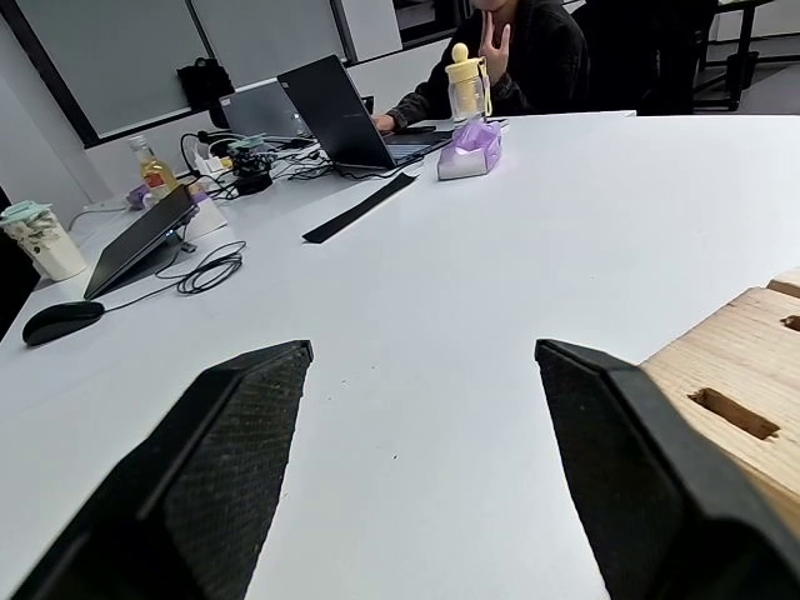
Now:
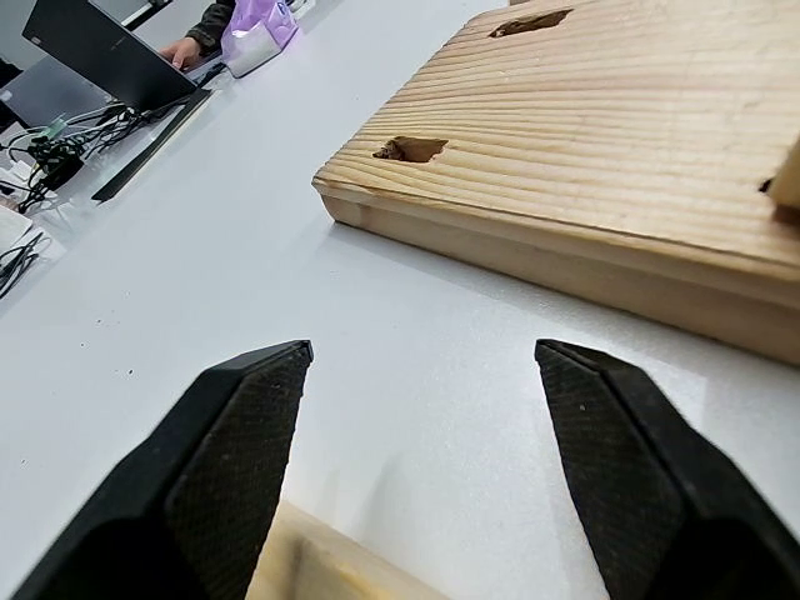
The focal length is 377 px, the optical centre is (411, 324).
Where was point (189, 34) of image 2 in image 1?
[389, 113]
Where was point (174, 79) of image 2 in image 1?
[379, 153]
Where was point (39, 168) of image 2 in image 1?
[231, 169]
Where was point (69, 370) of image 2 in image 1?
[308, 412]
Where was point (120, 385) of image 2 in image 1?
[372, 457]
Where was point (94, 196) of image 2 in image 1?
[304, 234]
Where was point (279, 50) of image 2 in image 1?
[485, 172]
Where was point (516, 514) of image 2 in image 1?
out of view
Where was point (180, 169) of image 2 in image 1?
[392, 250]
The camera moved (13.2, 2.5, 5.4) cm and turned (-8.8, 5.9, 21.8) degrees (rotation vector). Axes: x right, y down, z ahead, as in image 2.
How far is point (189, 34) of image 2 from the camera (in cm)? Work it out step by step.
In image 1: (389, 113)
Lens distortion: small
Without the rotation = (389, 113) rotated by (8.8, -5.9, -21.8) degrees = (247, 59)
Parallax in x = 247 - 189 = 58 px
Pixels from centre = 247 - 411 = -164 px
Depth = (focal length * move right - pixels from centre * move ahead) / parallax = (377 * 13.2 - (-164) * 5.4) / 58 = (4976.4 - (-885.6)) / 58 = 5862 / 58 = 101.1 cm
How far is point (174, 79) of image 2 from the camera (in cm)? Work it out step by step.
In image 1: (379, 153)
Lens distortion: small
Without the rotation = (379, 153) rotated by (8.8, -5.9, -21.8) degrees = (256, 109)
Parallax in x = 256 - 174 = 82 px
Pixels from centre = 256 - 411 = -155 px
Depth = (focal length * move right - pixels from centre * move ahead) / parallax = (377 * 13.2 - (-155) * 5.4) / 82 = (4976.4 - (-837)) / 82 = 5813.4 / 82 = 70.9 cm
